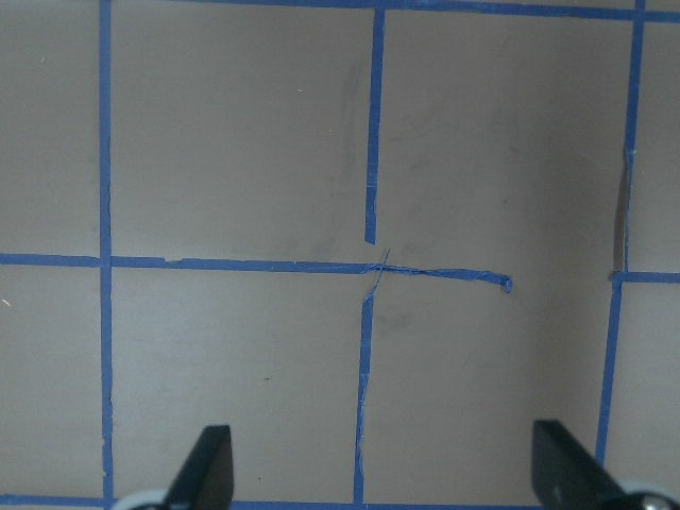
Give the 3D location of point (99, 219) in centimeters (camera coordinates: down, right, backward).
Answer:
(-3.4, -22.1, -45.0)

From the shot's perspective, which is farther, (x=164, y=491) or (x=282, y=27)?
(x=164, y=491)

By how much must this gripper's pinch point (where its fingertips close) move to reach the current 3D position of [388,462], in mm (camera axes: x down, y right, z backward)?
(143, 34, -321)

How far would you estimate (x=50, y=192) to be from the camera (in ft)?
1.466

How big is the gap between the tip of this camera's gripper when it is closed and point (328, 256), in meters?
0.305

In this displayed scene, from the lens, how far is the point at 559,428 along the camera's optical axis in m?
0.138

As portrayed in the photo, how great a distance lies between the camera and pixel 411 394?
474 millimetres

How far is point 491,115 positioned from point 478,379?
0.248m

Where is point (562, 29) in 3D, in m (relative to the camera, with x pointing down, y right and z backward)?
(-0.204, 0.199, -0.442)

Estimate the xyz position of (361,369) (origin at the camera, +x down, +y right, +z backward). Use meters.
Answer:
(0.107, 0.019, -0.471)

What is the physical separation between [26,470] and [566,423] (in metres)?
0.526

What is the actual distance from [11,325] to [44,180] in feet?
0.459

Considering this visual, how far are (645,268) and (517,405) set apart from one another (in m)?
0.178

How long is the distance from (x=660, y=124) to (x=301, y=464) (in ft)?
1.527

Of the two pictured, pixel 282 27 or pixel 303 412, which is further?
pixel 303 412

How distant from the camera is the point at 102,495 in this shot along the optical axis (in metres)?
0.478

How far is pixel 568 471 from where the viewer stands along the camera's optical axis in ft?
0.398

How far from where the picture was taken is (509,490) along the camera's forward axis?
1.598 feet

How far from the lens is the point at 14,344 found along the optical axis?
1.510 ft

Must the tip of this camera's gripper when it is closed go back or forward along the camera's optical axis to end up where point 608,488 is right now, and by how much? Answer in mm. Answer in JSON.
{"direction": "back", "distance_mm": 50}

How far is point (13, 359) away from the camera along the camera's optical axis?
46.2 centimetres

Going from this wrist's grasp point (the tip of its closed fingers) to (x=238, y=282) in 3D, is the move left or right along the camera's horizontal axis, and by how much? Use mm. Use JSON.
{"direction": "left", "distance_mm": 108}

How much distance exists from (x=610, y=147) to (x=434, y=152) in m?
0.164

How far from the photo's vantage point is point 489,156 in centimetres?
45.2
